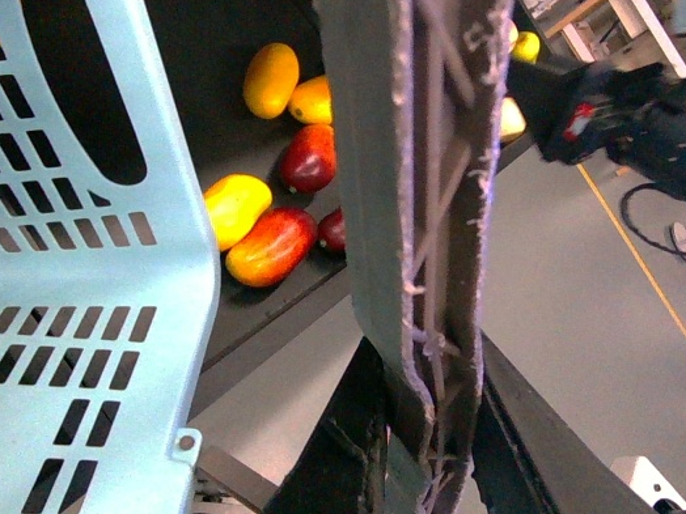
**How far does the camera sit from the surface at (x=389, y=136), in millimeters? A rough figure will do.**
60

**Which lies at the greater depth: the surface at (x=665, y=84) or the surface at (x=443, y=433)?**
surface at (x=665, y=84)

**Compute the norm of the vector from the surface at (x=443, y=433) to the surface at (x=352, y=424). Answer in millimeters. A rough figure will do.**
17

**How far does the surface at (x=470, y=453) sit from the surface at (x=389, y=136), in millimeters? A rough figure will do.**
53

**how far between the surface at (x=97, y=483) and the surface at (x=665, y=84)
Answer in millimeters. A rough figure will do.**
327

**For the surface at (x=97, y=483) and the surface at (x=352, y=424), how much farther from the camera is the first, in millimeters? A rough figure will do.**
151

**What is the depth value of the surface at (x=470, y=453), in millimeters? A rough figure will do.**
82

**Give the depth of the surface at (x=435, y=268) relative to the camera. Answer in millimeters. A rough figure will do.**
66

